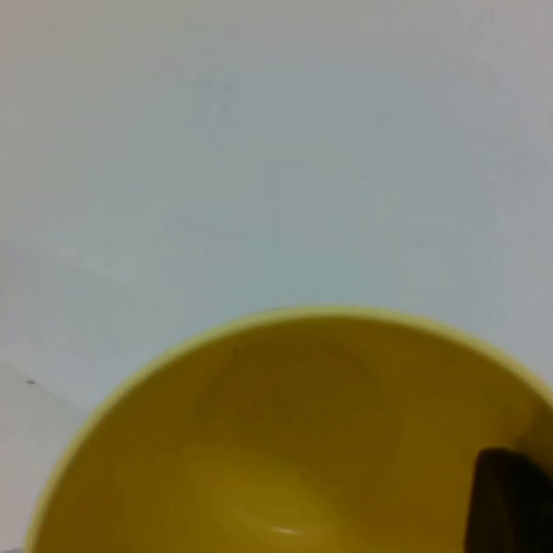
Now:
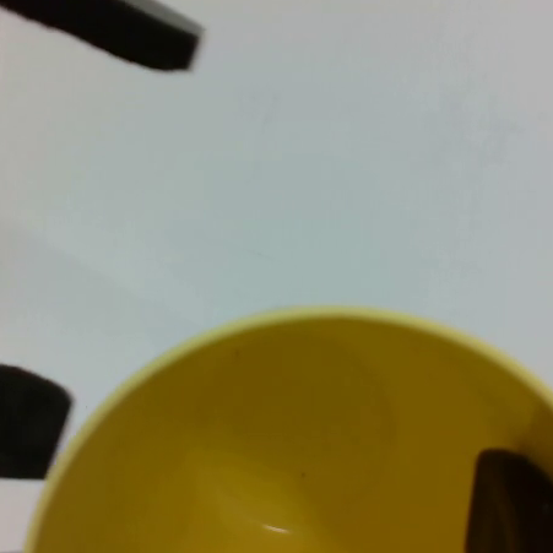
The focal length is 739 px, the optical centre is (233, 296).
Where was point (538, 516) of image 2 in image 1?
on the gripper
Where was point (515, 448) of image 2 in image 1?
on the gripper
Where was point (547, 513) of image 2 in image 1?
on the gripper
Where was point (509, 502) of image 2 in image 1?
on the gripper
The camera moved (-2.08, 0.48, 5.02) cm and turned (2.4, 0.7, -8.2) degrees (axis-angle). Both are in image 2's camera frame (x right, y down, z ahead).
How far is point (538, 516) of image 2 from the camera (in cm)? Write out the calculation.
In image 1: it moves with the camera, so can't triangulate
Depth ≈ 9.1 cm
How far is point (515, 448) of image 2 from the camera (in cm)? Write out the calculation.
In image 1: it moves with the camera, so can't triangulate
Depth ≈ 11.5 cm
